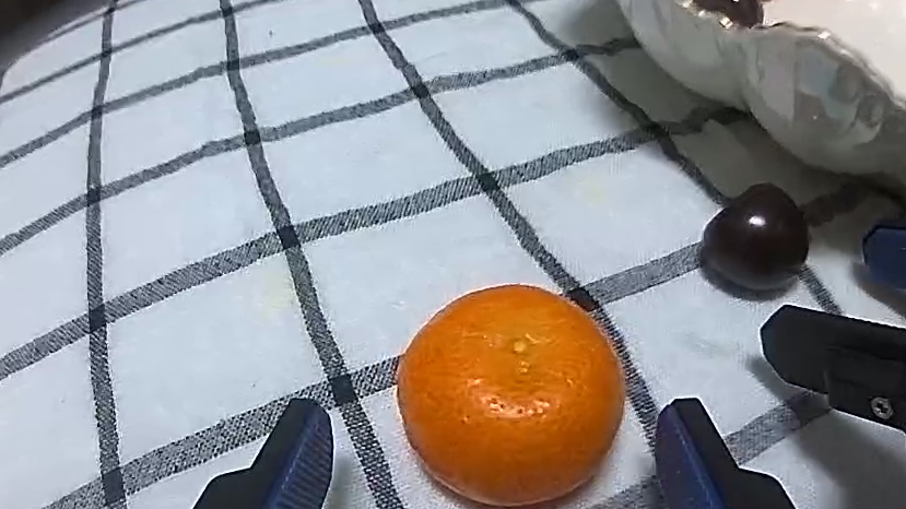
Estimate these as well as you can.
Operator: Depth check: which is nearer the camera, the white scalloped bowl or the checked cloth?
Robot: The white scalloped bowl is in front.
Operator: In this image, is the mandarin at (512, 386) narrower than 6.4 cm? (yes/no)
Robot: Yes.
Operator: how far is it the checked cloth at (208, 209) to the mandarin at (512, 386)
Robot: About 12.3 cm apart.
